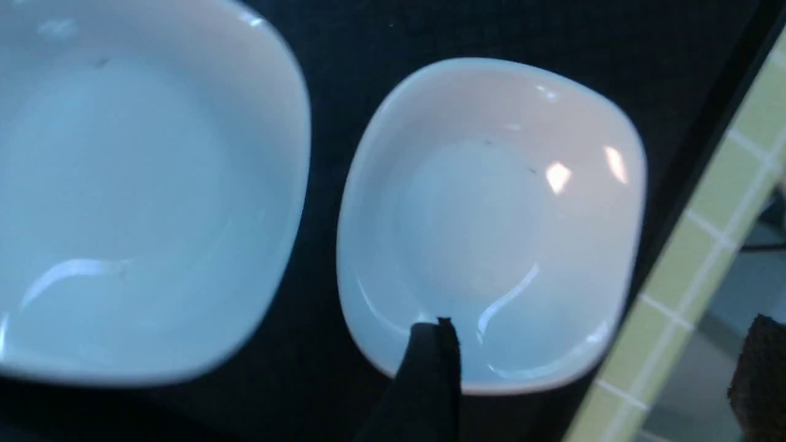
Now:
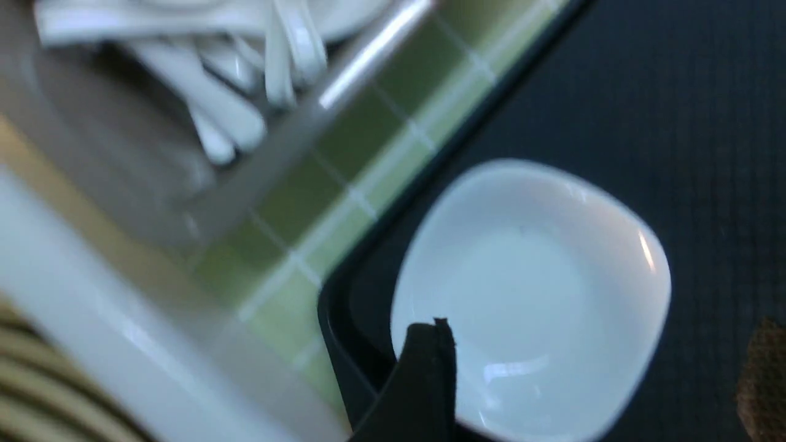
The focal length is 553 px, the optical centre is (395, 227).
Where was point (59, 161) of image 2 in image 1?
out of view
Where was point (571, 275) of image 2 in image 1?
[179, 125]
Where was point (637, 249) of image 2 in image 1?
[245, 64]
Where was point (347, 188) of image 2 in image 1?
out of view
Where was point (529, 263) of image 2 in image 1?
[110, 119]
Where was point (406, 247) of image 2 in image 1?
out of view
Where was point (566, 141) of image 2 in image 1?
out of view
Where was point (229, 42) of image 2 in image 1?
out of view
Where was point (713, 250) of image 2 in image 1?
[367, 55]
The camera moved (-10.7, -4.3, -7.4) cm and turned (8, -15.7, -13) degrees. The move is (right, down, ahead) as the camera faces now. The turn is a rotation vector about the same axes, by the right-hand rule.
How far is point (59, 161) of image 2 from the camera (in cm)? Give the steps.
Match in image 1: out of view, so can't triangulate
Estimated depth ≈ 21.0 cm
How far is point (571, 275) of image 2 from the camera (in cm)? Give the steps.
Match in image 1: (179, 125)
Lens distortion: small
Without the rotation = (179, 125) rotated by (-8, 15.7, 13) degrees = (359, 181)
Disparity in x = 359 − 571 = -212 px
Pixels from centre = 359 − 395 = -36 px
Depth = (focal length × move right − pixels from centre × move ahead) / disparity = (553 × (-10.7) − (-36) × (-7.4)) / (-212) = (-5917.1 − 266.4) / (-212) = -6183.5 / (-212) = 29.2 cm
